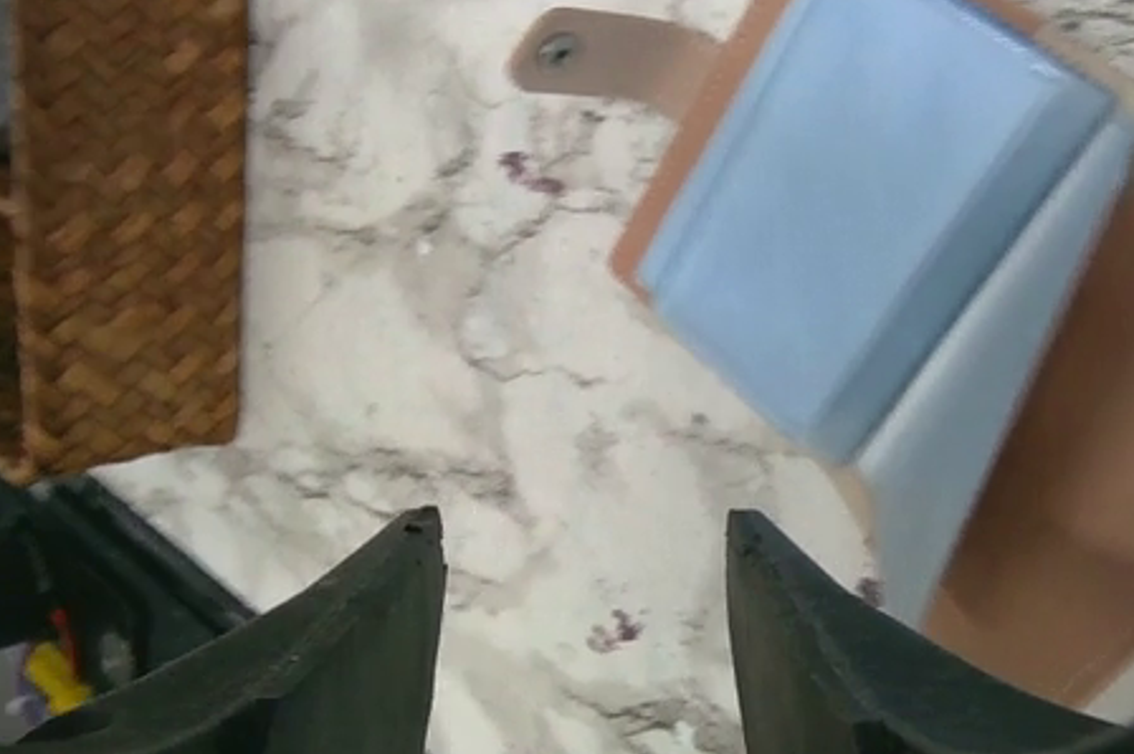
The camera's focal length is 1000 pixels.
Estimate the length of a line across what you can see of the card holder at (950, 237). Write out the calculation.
Real size ≈ 9.9 cm
Endpoints: (760, 406), (1128, 81)
Size in the image = √((1128 − 760)² + (406 − 81)²) = 491 px
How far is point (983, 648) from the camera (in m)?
0.183
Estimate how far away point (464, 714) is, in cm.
33.8
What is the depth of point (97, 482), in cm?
48.6
